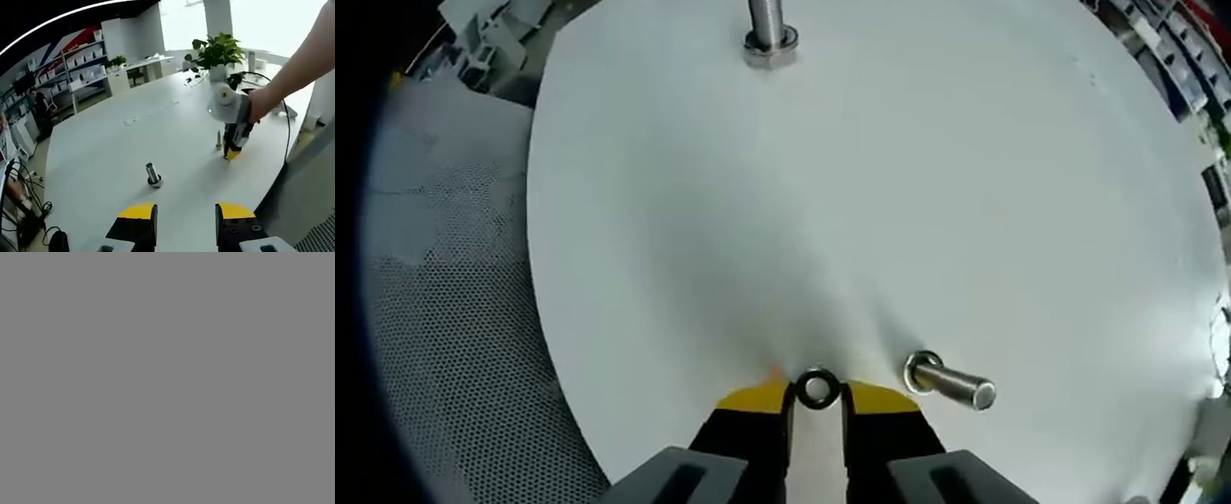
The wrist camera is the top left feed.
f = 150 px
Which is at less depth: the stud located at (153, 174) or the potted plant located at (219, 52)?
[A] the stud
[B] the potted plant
A
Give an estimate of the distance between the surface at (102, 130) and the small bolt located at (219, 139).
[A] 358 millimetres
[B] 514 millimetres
B
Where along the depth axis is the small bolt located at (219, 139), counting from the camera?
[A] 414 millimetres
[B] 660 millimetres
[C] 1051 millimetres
A
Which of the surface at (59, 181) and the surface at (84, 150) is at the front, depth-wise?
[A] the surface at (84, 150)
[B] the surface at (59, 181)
B
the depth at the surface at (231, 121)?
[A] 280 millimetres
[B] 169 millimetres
A
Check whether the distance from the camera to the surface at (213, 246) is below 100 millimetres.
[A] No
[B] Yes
A
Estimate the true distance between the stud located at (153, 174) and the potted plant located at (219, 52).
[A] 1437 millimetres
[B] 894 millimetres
B
